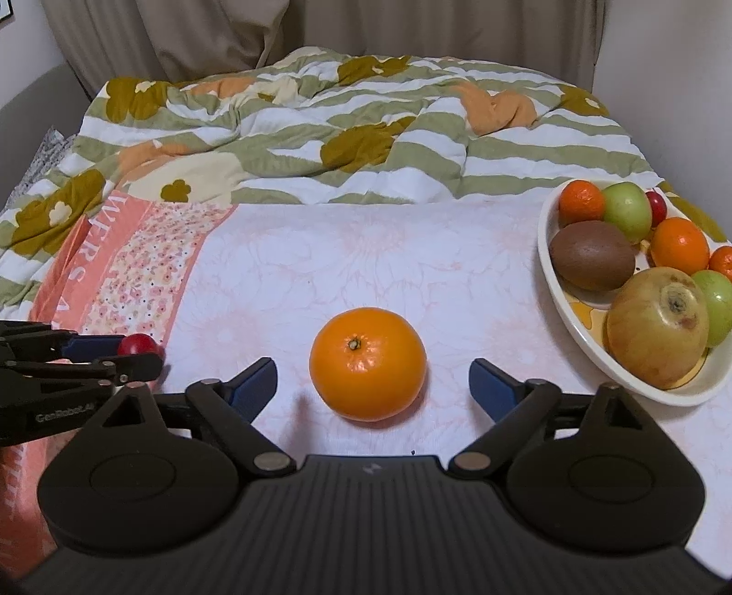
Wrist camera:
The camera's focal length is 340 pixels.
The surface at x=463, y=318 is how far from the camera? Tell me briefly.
Looks like 209 millimetres.
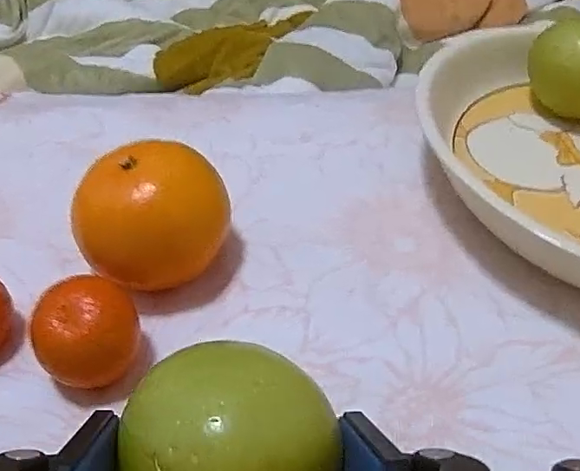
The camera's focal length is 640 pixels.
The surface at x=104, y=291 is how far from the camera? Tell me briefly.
Looks like 201 millimetres.
